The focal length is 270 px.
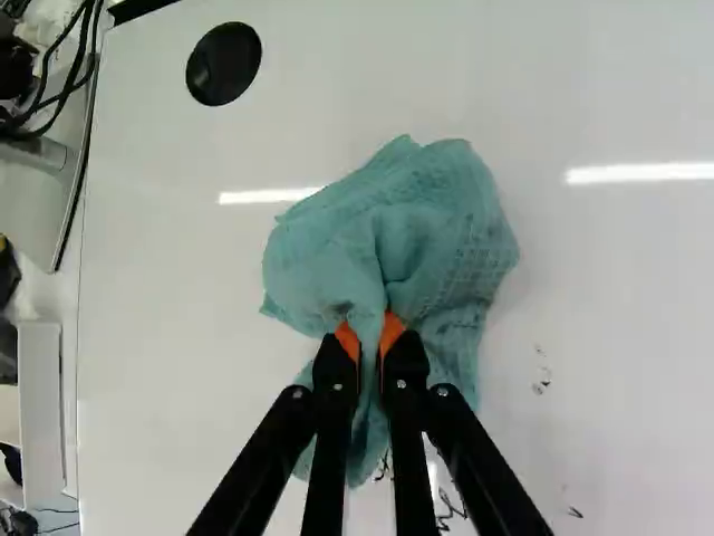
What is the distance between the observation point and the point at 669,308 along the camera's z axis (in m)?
0.168

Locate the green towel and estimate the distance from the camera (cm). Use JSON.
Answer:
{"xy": [391, 239], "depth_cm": 14.6}

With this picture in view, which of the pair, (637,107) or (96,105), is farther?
(96,105)

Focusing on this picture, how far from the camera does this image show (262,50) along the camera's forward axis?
0.254 meters

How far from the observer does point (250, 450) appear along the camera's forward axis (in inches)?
3.86

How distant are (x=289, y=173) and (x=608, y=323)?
10.69 inches

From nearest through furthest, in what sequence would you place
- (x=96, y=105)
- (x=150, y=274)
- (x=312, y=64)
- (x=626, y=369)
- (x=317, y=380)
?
(x=317, y=380)
(x=626, y=369)
(x=312, y=64)
(x=150, y=274)
(x=96, y=105)

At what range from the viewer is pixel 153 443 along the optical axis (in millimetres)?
258

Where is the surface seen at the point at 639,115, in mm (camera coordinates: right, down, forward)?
(190, -112, 177)

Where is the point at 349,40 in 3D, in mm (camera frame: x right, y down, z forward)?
(-15, -208, 232)

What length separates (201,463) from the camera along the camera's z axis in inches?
9.58

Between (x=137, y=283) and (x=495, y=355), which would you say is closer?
(x=495, y=355)

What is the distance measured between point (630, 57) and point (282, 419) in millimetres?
318

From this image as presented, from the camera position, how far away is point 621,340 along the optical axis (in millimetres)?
173

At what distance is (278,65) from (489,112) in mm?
197

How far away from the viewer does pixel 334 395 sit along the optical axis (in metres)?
0.112

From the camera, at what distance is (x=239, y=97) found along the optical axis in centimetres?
25.8

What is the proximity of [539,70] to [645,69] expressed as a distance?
0.070m
